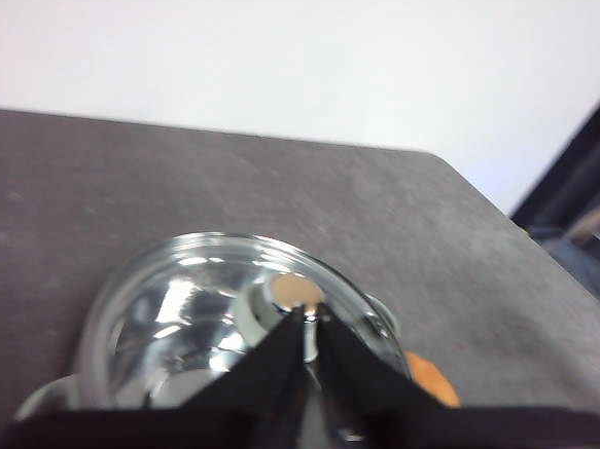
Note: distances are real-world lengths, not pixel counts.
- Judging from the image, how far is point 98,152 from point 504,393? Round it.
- 63 centimeters
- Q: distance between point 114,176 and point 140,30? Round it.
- 22 centimeters
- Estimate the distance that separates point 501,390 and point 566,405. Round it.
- 11 centimeters
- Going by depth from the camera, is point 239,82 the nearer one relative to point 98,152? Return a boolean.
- false
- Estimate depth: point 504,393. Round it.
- 59 centimeters
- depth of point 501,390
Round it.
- 59 centimeters
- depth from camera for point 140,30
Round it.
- 67 centimeters
